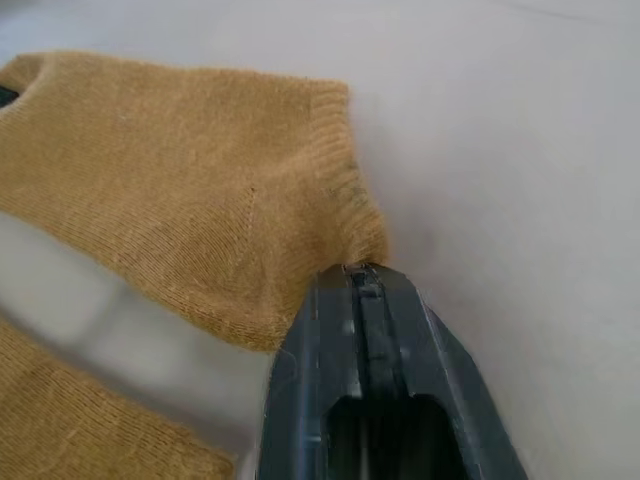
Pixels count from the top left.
The distance between the camera and the spot at pixel (469, 227) comes out to 10.7cm.
Relative to the camera, the spot at pixel (187, 163) sits at a depth of 11.8cm.
Measured from the camera, the spot at pixel (622, 357) is 8.7cm away.
The segment joining the spot at pixel (439, 141) and the spot at pixel (469, 227) has a length of 3.3cm.
